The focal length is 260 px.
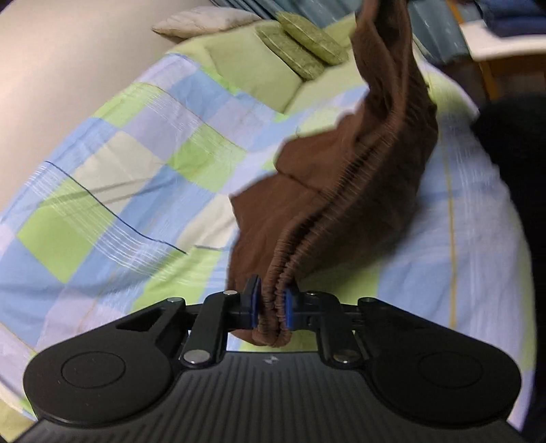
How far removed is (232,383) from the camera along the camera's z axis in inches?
2.00

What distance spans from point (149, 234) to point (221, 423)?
477 mm

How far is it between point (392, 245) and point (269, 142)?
1.573ft

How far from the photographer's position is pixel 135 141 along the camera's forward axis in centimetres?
49.2

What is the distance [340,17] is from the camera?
1073 mm

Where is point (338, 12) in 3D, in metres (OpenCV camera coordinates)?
(0.373, -1.196, 1.051)

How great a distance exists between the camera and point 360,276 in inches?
8.02

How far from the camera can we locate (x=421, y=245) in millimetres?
189

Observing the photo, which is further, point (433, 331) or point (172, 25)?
point (172, 25)

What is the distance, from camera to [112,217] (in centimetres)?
42.4

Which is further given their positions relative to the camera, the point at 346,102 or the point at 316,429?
the point at 346,102

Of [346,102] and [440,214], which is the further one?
[346,102]

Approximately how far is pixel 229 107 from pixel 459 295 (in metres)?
0.689

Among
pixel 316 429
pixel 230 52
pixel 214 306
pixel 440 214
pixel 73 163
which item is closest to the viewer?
pixel 316 429

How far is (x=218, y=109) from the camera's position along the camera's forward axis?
2.093 ft

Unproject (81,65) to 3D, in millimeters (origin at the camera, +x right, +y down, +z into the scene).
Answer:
(-722, -589, 611)

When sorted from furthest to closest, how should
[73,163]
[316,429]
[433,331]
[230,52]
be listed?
[230,52], [73,163], [433,331], [316,429]

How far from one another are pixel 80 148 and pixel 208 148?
0.317 m

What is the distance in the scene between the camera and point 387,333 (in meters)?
0.064

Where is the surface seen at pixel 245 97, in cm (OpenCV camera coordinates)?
(-8.5, -37.3, 69.8)

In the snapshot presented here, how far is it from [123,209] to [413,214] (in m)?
0.487

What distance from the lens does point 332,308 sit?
86mm

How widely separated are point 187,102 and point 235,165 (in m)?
0.216
